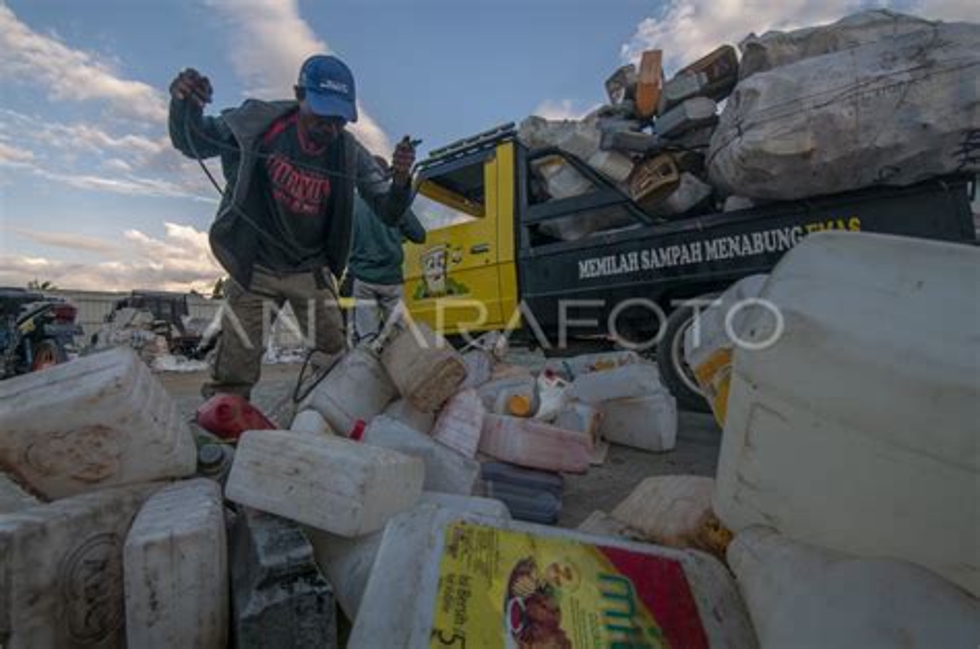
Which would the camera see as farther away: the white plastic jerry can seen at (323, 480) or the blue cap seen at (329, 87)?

The blue cap.

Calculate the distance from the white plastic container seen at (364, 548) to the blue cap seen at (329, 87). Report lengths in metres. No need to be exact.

Roughly 1.29 metres.

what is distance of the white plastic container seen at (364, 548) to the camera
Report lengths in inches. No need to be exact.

Roughly 34 inches.

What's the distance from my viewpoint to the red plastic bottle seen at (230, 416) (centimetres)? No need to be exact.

Roughly 134 centimetres.

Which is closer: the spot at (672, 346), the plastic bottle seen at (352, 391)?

The plastic bottle seen at (352, 391).

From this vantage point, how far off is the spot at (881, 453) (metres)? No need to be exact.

Roughly 0.66 metres.

